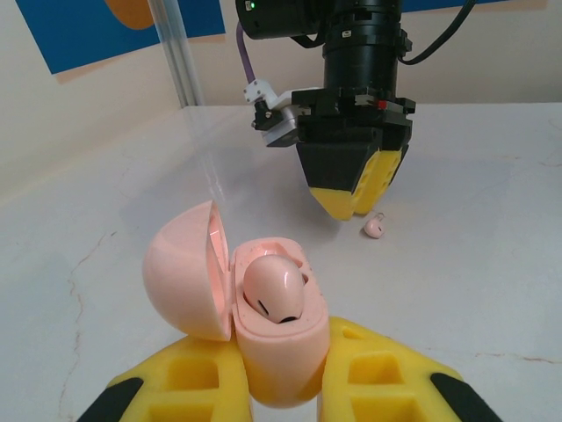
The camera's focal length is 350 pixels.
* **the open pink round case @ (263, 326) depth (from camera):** 0.068 meters.
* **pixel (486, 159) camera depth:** 0.369 meters.
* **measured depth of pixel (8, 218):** 0.418 meters.
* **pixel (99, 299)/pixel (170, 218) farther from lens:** Pixel (170, 218).
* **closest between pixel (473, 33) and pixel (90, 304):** Pixel (90, 304).
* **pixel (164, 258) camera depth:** 0.067 meters.
